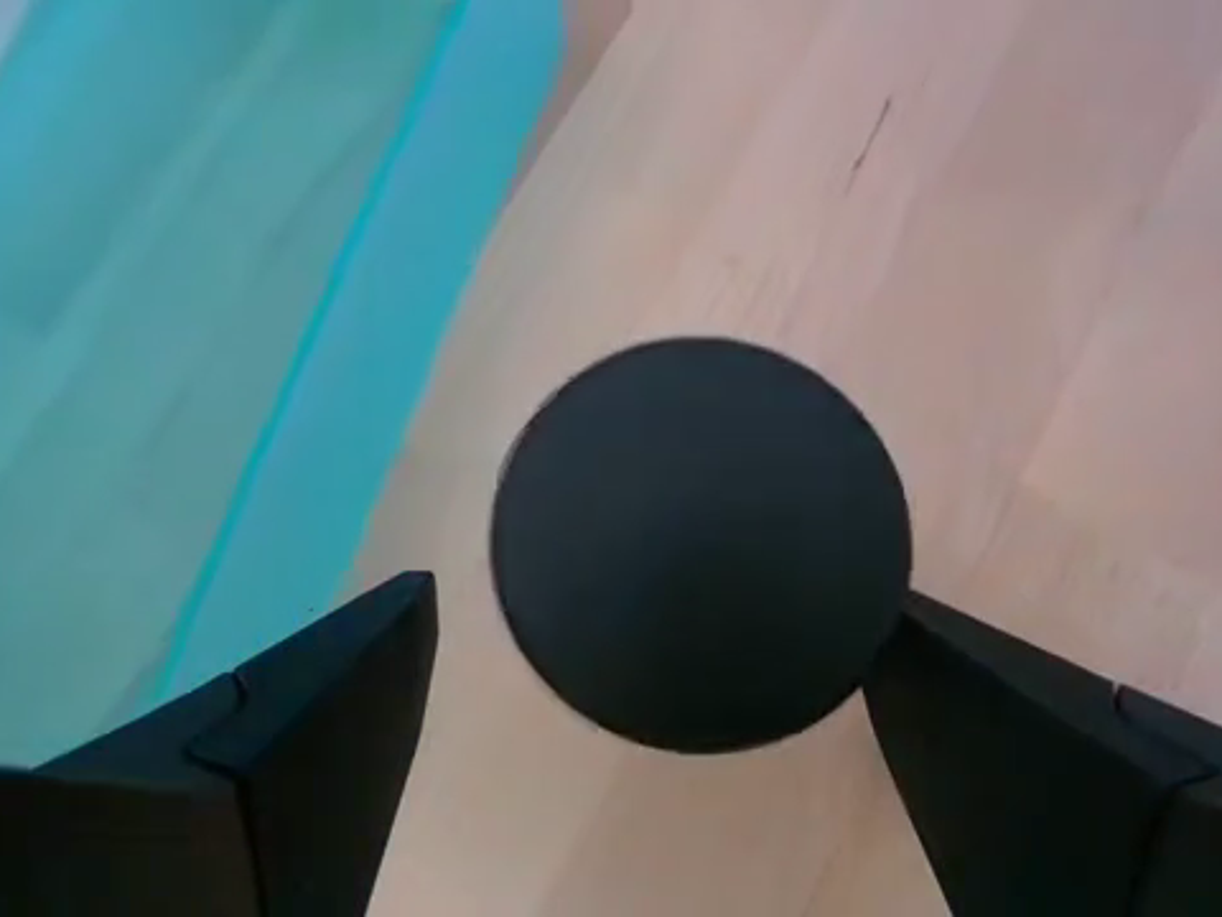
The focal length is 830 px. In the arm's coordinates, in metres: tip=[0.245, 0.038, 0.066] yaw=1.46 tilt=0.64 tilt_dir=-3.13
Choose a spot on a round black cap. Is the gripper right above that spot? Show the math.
Round black cap: pixel (703, 541)
Spot straight below the gripper: (641, 611)
Gap right in the image ~ 0.007 m
Gap up in the image ~ 0.004 m
Image right, in the arm's axes = (cos(yaw), sin(yaw)) = (cos(1.46), sin(1.46)) = (0.111, 0.994)
Image up, in the arm's axes = (-sin(yaw), cos(yaw)) = (-0.994, 0.111)
Move = gap right * image right + gap up * image up = 0.007 * (0.111, 0.994) + 0.004 * (-0.994, 0.111) = (-0.003, 0.007) m
Target = tip + move = (0.245, 0.038) + (-0.003, 0.007) = (0.242, 0.045) m
Length of the move = sqrt((-0.003)**2 + 0.007**2) = 0.008 m
Lined up (within 0.02 m)? 0.008 < 0.02, so yes
